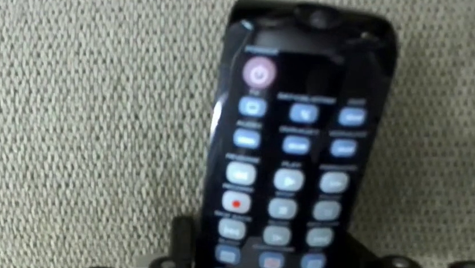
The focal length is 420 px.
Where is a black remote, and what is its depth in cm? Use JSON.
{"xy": [309, 62], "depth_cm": 11.4}
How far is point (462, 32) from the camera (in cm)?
14.7
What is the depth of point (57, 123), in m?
0.158
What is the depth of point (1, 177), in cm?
16.5
